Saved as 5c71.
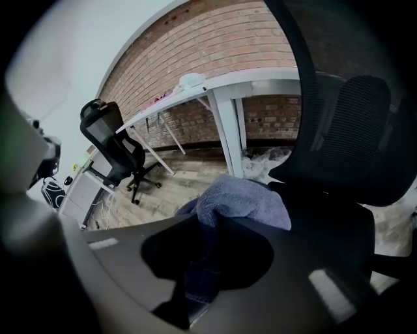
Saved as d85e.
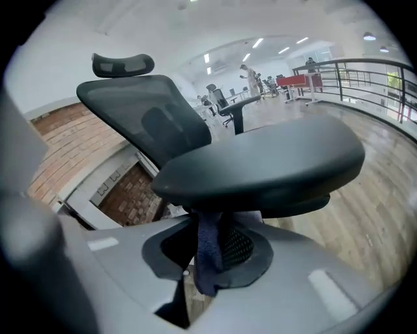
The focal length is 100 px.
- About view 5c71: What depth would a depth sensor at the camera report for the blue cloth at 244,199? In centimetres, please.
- 9.5 centimeters
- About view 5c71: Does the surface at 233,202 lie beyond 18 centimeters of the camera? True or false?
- false
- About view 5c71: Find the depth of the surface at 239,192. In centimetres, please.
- 9.8 centimeters
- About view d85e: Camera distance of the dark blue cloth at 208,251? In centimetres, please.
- 8.8 centimeters
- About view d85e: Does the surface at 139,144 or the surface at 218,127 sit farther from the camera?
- the surface at 218,127
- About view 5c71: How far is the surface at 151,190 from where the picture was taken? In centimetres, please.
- 111.0 centimeters
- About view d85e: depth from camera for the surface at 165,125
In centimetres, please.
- 33.2 centimeters
